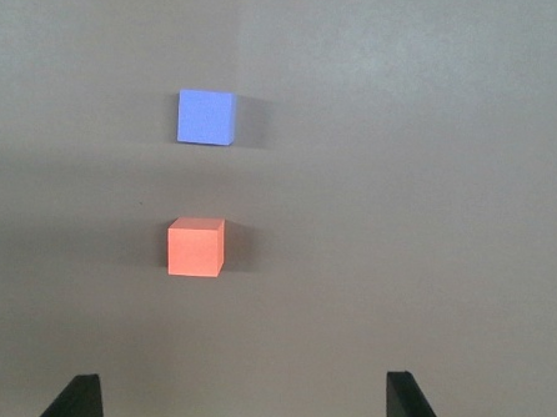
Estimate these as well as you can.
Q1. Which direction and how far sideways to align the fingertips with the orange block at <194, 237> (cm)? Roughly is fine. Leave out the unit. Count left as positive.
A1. +9

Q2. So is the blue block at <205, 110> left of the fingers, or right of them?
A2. left

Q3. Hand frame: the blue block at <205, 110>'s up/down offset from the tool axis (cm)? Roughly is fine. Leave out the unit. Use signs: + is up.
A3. +12

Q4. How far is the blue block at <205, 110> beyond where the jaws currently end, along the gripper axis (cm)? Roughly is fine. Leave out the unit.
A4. 42

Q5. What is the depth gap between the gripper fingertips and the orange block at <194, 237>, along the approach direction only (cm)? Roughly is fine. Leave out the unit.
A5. 43

